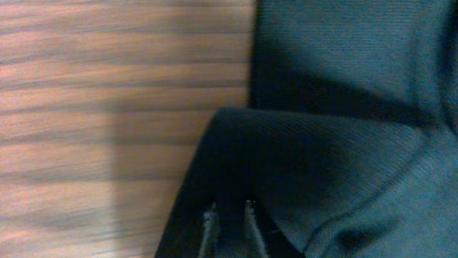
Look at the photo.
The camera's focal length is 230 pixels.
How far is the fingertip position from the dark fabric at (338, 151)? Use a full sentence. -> Measured from the fingertips, the dark fabric at (338, 151) is 5.5cm away.
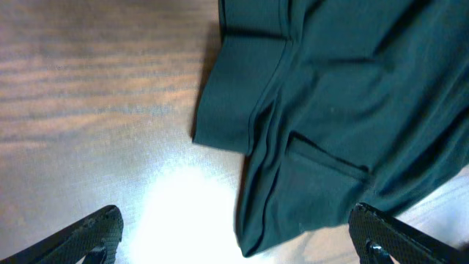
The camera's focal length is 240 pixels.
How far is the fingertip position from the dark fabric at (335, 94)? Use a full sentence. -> Measured from the fingertips, the dark fabric at (335, 94) is 25.4cm away.
